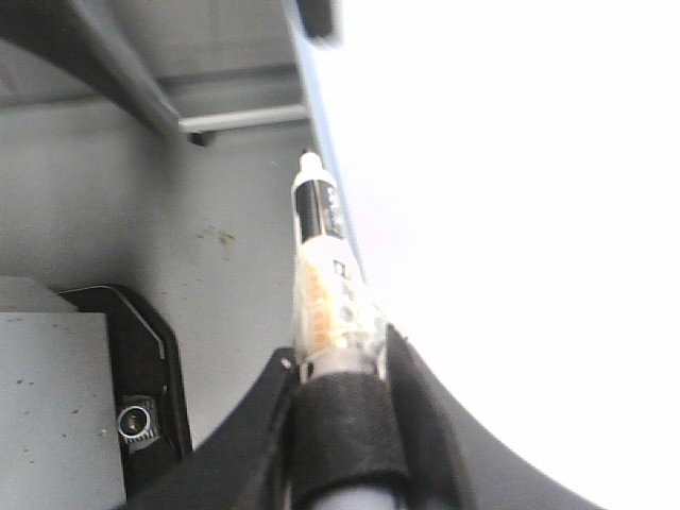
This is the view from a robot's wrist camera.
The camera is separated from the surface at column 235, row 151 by 46 inches.
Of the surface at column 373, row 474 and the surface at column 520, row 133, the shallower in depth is the surface at column 373, row 474.
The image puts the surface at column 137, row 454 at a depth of 33 inches.
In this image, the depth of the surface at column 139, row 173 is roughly 44 inches.
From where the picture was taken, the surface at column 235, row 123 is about 45 inches away.
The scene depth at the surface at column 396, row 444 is 3 inches.
